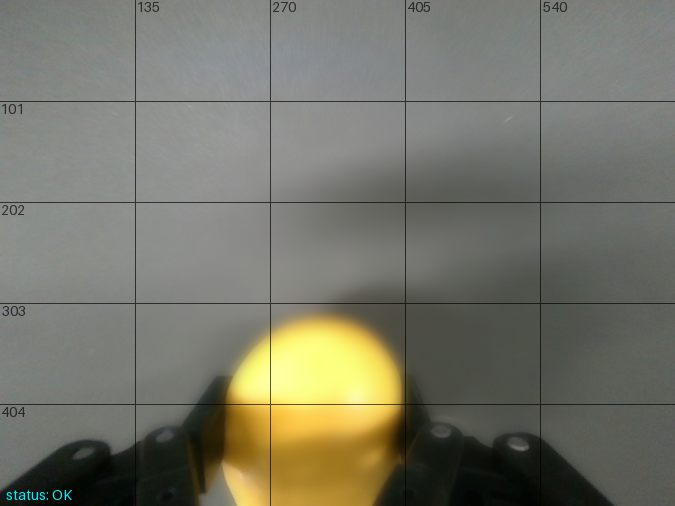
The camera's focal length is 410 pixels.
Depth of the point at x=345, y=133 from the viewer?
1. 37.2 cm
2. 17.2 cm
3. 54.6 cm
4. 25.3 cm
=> 2. 17.2 cm
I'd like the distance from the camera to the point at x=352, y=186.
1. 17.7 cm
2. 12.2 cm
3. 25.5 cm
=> 1. 17.7 cm
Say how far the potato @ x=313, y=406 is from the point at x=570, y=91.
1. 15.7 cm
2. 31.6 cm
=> 1. 15.7 cm
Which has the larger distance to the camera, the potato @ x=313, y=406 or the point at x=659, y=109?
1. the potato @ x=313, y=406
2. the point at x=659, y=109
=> 2. the point at x=659, y=109
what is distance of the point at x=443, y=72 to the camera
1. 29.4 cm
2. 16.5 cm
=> 2. 16.5 cm
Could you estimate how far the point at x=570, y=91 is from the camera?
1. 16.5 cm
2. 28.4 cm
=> 1. 16.5 cm
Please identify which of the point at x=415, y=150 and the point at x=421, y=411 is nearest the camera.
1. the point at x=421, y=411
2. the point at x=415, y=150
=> 1. the point at x=421, y=411
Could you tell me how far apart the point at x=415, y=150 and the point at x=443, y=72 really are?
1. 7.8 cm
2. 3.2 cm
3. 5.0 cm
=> 2. 3.2 cm
